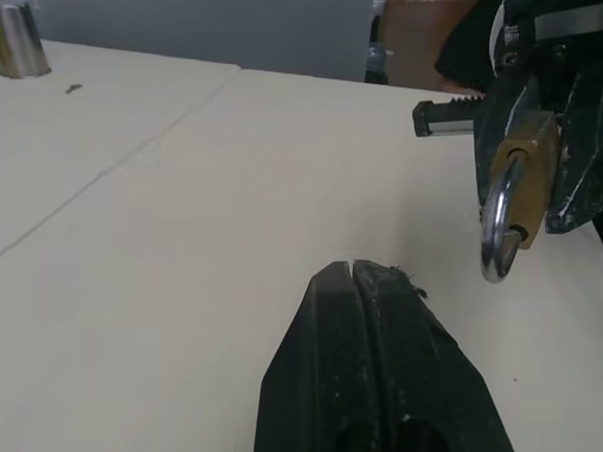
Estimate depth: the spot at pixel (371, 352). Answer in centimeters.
Depth: 6.6 centimeters.
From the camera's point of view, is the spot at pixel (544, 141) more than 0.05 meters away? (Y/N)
Y
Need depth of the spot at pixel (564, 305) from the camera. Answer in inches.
I'd estimate 10.4 inches.
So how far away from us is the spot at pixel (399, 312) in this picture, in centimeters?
Roughly 7.2 centimeters from the viewpoint.
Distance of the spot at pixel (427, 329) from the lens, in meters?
0.069 meters from the camera.
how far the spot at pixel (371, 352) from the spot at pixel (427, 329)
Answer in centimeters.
That's roughly 1.0 centimeters.
